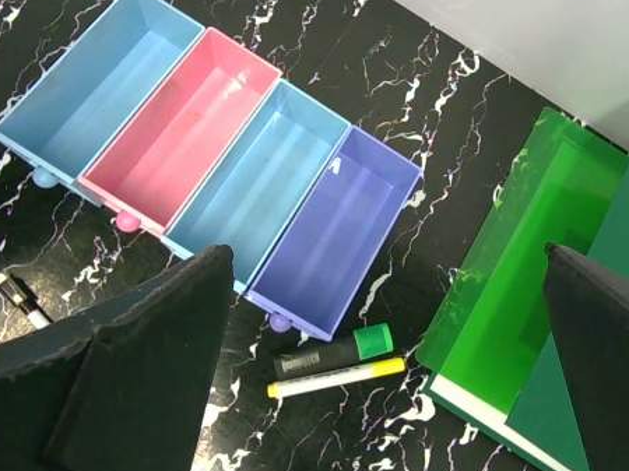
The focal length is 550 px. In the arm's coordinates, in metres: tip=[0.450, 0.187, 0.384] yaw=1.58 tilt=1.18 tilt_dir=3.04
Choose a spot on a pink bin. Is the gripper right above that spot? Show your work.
Pink bin: at (147, 175)
Where the gripper would land: (290, 319)
Error right in the picture ≈ -0.128 m
Error up in the picture ≈ 0.127 m
Picture right, in the arm's axes = (cos(yaw), sin(yaw)) = (cos(1.58), sin(1.58)) = (-0.009, 1.000)
Picture up, in the arm's axes = (-sin(yaw), cos(yaw)) = (-1.000, -0.009)
Move = error right · picture right + error up · picture up = -0.128 · (-0.009, 1.000) + 0.127 · (-1.000, -0.009) = (-0.126, -0.129) m
Goal = tip + move = (0.450, 0.187) + (-0.126, -0.129) = (0.324, 0.058) m
Distance to move = √((-0.126)² + (-0.129)²) = 0.180 m
Lined up (within 0.02 m)? 0.180 ≥ 0.02, so no
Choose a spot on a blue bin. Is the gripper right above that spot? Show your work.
Blue bin: at (308, 283)
Where the gripper would land: (290, 319)
Error right in the picture ≈ 0.020 m
Error up in the picture ≈ 0.037 m
Picture right, in the arm's axes = (cos(yaw), sin(yaw)) = (cos(1.58), sin(1.58)) = (-0.009, 1.000)
Picture up, in the arm's axes = (-sin(yaw), cos(yaw)) = (-1.000, -0.009)
Move = error right · picture right + error up · picture up = 0.020 · (-0.009, 1.000) + 0.037 · (-1.000, -0.009) = (-0.037, 0.020) m
Goal = tip + move = (0.450, 0.187) + (-0.037, 0.020) = (0.413, 0.207) m
Distance to move = √((-0.037)² + 0.020²) = 0.042 m
Lined up (within 0.02 m)? 0.042 ≥ 0.02, so no
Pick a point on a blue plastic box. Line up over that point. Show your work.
Blue plastic box: at (74, 109)
Where the gripper would land: (290, 319)
Error right in the picture ≈ -0.194 m
Error up in the picture ≈ 0.182 m
Picture right, in the arm's axes = (cos(yaw), sin(yaw)) = (cos(1.58), sin(1.58)) = (-0.009, 1.000)
Picture up, in the arm's axes = (-sin(yaw), cos(yaw)) = (-1.000, -0.009)
Move = error right · picture right + error up · picture up = -0.194 · (-0.009, 1.000) + 0.182 · (-1.000, -0.009) = (-0.180, -0.196) m
Goal = tip + move = (0.450, 0.187) + (-0.180, -0.196) = (0.270, -0.009) m
Distance to move = √((-0.180)² + (-0.196)²) = 0.266 m
Lined up before moving (within 0.02 m)? 0.266 ≥ 0.02, so no
